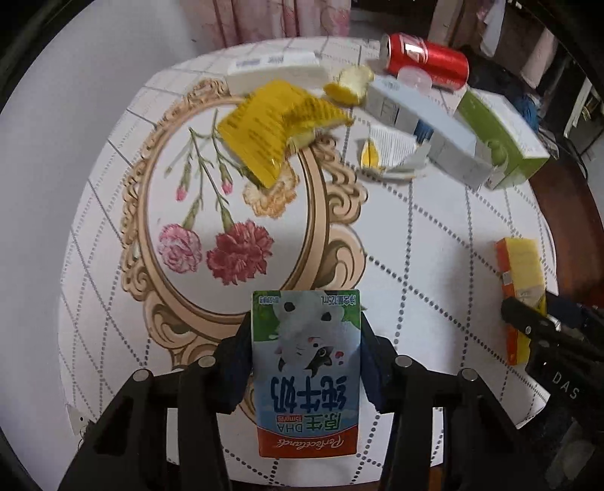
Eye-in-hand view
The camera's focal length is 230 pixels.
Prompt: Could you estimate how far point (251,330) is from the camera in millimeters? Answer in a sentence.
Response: Seen from the camera, point (251,330) lies at a depth of 93 mm.

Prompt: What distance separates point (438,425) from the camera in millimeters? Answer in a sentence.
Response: Relative to the camera, point (438,425) sits at a depth of 107 mm.

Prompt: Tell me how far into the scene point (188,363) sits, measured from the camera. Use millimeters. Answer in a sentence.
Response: Seen from the camera, point (188,363) lies at a depth of 136 mm.

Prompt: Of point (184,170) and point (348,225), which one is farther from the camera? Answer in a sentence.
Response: Looking at point (348,225) and point (184,170), the one further back is point (184,170).

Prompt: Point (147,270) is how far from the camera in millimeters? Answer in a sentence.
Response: From where the picture was taken, point (147,270) is about 157 mm away.

